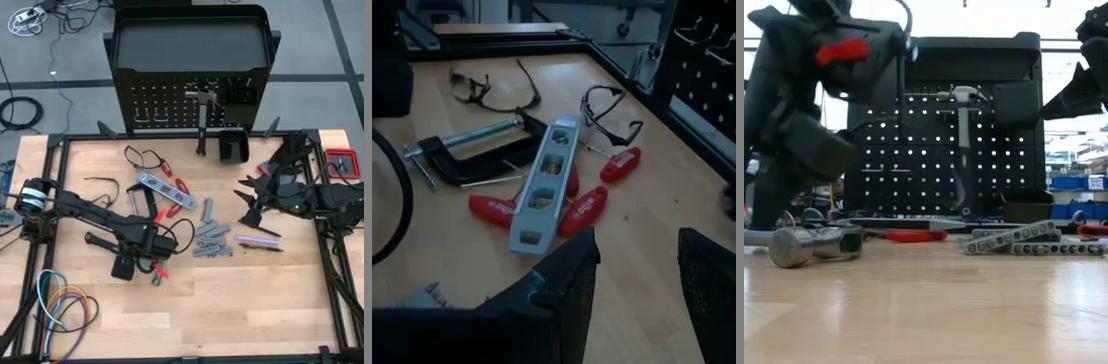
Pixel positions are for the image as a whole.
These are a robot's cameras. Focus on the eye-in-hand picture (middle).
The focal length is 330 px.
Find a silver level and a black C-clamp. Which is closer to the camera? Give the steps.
Silver level: pixel (543, 187), depth ~ 33.0 cm
Black C-clamp: pixel (471, 152), depth ~ 39.9 cm
Comparison: 33.0 < 39.9
Closer: silver level
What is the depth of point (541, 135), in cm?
42.5
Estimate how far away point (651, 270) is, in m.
0.311
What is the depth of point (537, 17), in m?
2.584
